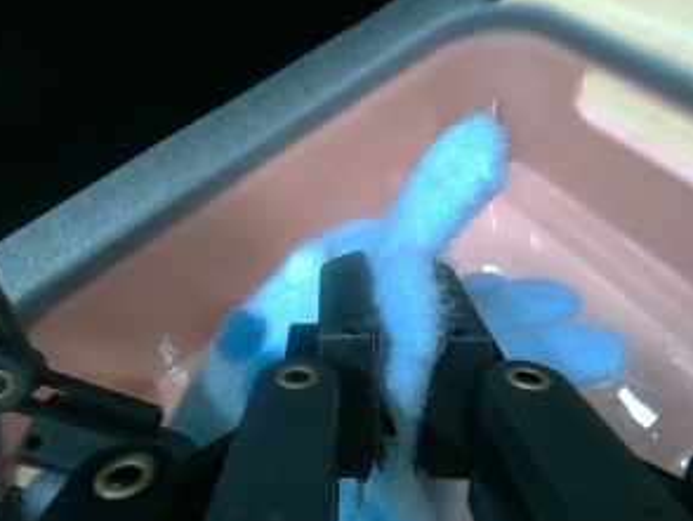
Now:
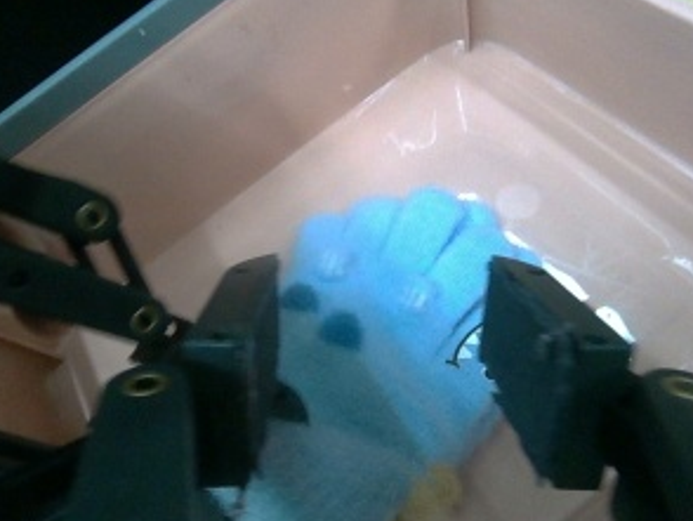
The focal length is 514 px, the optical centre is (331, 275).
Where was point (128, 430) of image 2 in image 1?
on the gripper
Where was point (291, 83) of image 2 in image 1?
[348, 195]
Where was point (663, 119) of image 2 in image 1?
[659, 239]
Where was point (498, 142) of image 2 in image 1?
[521, 248]
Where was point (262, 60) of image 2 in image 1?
[328, 179]
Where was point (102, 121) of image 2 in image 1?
[201, 228]
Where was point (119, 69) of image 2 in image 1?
[219, 190]
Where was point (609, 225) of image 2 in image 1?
[616, 325]
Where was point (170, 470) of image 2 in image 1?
on the gripper
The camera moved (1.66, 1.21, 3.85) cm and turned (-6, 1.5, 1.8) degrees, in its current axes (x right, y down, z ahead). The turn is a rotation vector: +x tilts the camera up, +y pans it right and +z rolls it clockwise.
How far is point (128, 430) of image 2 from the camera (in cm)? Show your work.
In image 1: it moves with the camera, so can't triangulate
Depth: about 6.2 cm
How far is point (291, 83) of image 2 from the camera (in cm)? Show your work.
In image 1: (348, 195)
Lens distortion: small
Corrected for the turn = (348, 195) rotated by (6, -1.5, -1.8) degrees = (331, 139)
Parallax in y = 139 - 83 = 56 px
Pixels from centre = 139 - 275 = -136 px
Depth = (focal length * move down - pixels from centre * move ahead) / parallax = (514 * 1.21 - (-136) * 3.85) / 56 = (621.94 - (-523.6)) / 56 = 1145.54 / 56 = 20.5 cm
